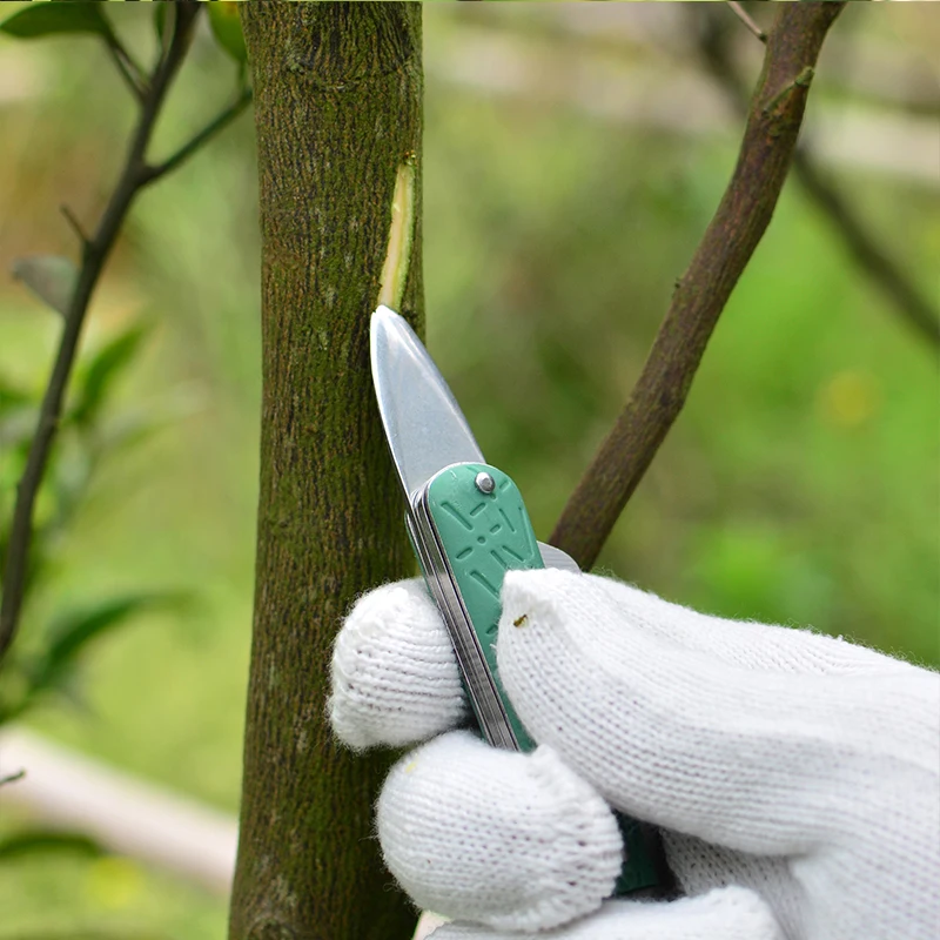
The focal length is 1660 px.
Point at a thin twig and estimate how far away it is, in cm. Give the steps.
Position in the image: (200, 138)
Edge pixels: (146, 181), (250, 95)
Apparent size = sqrt((250 - 146)^2 + (181 - 95)^2) = 135 px
Real size: about 2.4 cm
Depth = focal length * real size / apparent size = 1660 * 2.4 / 135 = 29.5 cm
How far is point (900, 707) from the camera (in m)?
0.215
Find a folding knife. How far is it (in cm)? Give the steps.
Position in the image: (470, 542)
Edge pixels: (376, 311), (620, 894)
Apparent size = sqrt((620 - 376)^2 + (894 - 311)^2) = 632 px
Real size: about 8.8 cm
Depth = focal length * real size / apparent size = 1660 * 8.8 / 632 = 23.1 cm
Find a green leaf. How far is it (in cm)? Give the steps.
Position in the image: (85, 632)
Edge pixels: (29, 675), (176, 595)
Apparent size = sqrt((176 - 29)^2 + (675 - 595)^2) = 167 px
Real size: about 4.0 cm
Depth = focal length * real size / apparent size = 1660 * 4.0 / 167 = 39.8 cm
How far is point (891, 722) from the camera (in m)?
0.214
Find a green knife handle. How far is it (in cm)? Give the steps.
Position in the image: (479, 572)
Edge pixels: (448, 470), (642, 886)
Apparent size = sqrt((642 - 448)^2 + (886 - 470)^2) = 459 px
Real size: about 6.4 cm
Depth = focal length * real size / apparent size = 1660 * 6.4 / 459 = 23.1 cm
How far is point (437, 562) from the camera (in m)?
0.230
